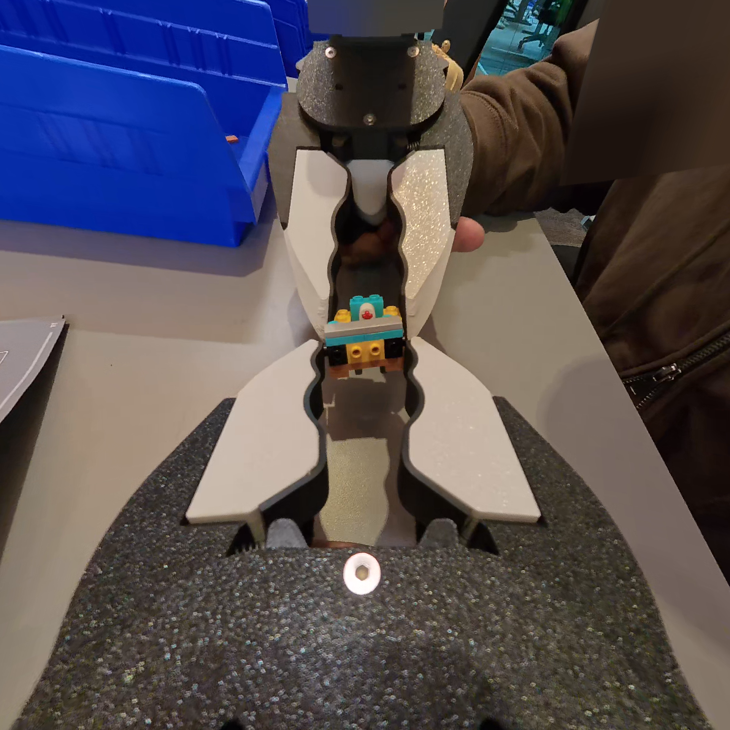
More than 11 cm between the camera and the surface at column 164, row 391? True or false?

true

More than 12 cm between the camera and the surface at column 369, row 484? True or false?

true

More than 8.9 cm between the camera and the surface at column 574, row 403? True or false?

true

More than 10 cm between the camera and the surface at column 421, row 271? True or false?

true

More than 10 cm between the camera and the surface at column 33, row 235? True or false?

true

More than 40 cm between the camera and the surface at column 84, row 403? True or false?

false

